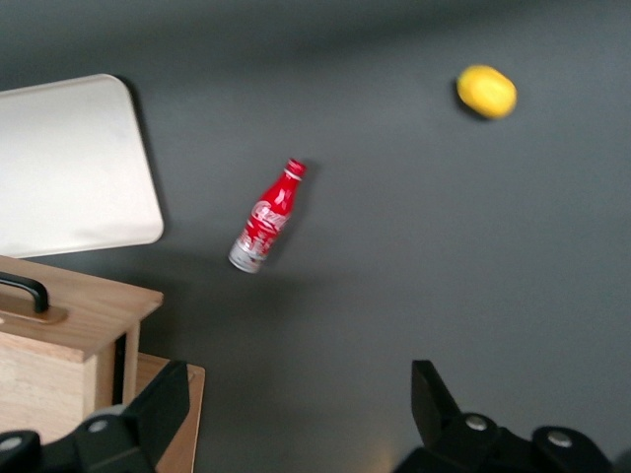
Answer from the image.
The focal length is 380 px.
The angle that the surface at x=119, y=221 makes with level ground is 1 degree.
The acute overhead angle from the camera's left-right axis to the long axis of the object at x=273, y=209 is 60 degrees.
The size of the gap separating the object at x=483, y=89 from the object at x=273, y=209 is 233 mm.
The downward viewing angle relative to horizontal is 76 degrees.
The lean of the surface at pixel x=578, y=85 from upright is 90 degrees.
